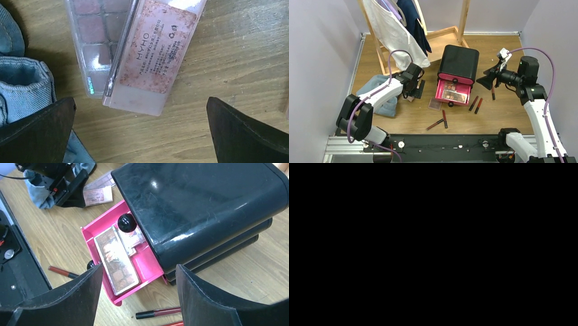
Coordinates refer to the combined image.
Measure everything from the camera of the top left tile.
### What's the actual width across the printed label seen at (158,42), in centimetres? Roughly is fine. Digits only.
4

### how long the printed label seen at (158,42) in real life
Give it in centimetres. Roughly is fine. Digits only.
6

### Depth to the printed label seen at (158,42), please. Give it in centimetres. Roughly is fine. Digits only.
16

